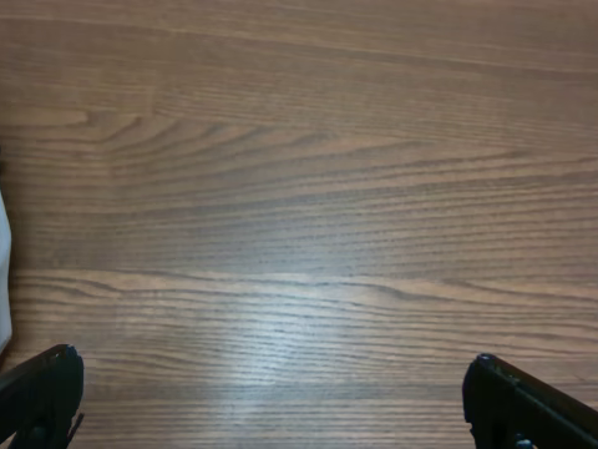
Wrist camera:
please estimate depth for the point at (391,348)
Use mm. About 282 mm.
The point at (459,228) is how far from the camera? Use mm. Depth: 327 mm.
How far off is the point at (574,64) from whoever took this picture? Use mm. 426 mm or so.
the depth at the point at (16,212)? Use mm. Roughly 260 mm.
